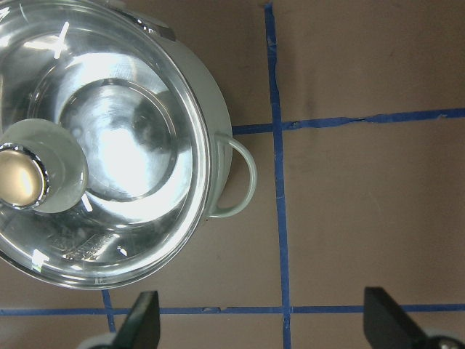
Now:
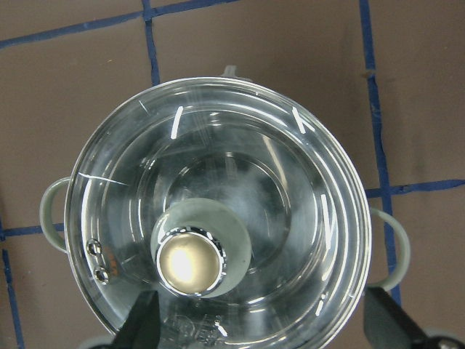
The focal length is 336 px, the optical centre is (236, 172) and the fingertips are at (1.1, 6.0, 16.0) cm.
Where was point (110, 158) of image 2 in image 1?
out of view
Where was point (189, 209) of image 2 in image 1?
[29, 128]
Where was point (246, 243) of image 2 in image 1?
[81, 168]
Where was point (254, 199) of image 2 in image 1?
[140, 130]
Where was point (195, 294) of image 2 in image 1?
[25, 208]
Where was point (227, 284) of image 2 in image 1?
[57, 204]
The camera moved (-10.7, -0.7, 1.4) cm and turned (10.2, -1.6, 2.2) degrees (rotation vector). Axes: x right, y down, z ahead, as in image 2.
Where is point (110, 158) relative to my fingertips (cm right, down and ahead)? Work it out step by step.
Same point in image 1: out of view, so can't triangulate
Estimated depth ≈ 28.2 cm
Right of the camera = (x - centre x) × depth / focal length = (110 - 236) × 28.2 / 336 = -10.6 cm
Down from the camera = (y - centre y) × depth / focal length = (158 - 172) × 28.2 / 336 = -1.2 cm
From the fingertips = (right, down, depth) - fingertips = (-10.6, -1.2, 28.2) - (1.1, 6.0, 16.0) = (-11.7, -7.2, 12.2) cm
Between the fingers? no
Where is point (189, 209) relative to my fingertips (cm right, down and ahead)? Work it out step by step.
Same point in image 1: (29, 128)
Lens distortion: small
With the camera's turn undone = (29, 128) rotated by (-10.2, 1.6, -2.2) degrees = (42, 196)
Disparity in x = 42 - 189 = -147 px
Pixels from centre = 42 - 236 = -194 px
Depth = (focal length × move right - pixels from centre × move ahead) / disparity = (336 × (-10.7) - (-194) × 1.4) / (-147) = (-3595.2 - (-271.6)) / (-147) = -3323.6 / (-147) = 22.6 cm
Right of the camera = (x - centre x) × depth / focal length = (189 - 236) × 22.6 / 336 = -3.2 cm
Down from the camera = (y - centre y) × depth / focal length = (209 - 172) × 22.6 / 336 = 2.5 cm
From the fingertips = (right, down, depth) - fingertips = (-3.2, 2.5, 22.6) - (1.1, 6.0, 16.0) = (-4.3, -3.5, 6.6) cm
Between the fingers? no
